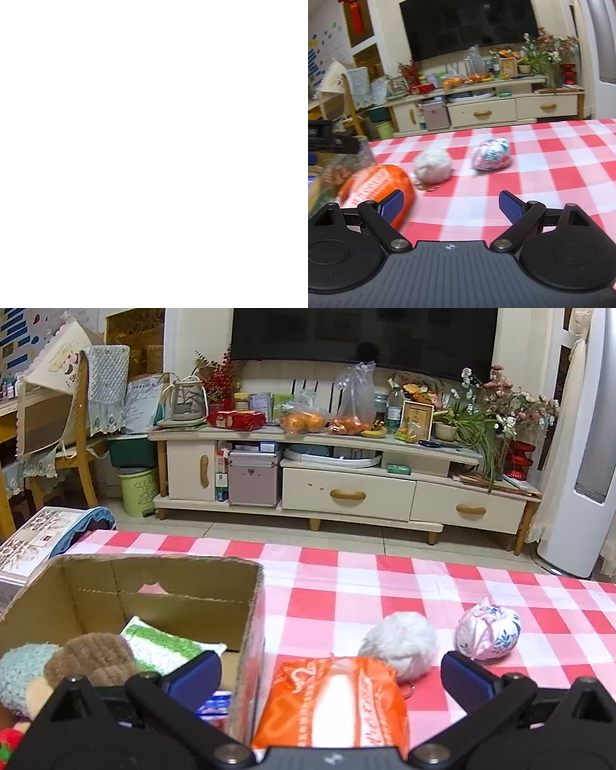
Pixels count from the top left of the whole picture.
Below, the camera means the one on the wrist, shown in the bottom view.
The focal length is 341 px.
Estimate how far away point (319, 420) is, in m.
1.139
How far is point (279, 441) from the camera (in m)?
1.179
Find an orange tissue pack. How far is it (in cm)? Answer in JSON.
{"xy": [331, 706], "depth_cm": 17.6}
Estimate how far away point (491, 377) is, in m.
1.173
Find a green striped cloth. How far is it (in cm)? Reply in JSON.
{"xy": [167, 647], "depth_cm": 22.9}
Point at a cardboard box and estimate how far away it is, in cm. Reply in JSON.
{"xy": [162, 574], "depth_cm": 24.9}
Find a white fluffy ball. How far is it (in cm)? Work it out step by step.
Location: (401, 642)
Opposite edges: (374, 625), (434, 664)
Apparent span = sqrt((434 - 374)^2 + (664 - 625)^2) = 72 px
Physical span ≈ 6.1 cm
Distance = focal length * physical span / apparent span = 341 * 6.1 / 72 = 28.9 cm
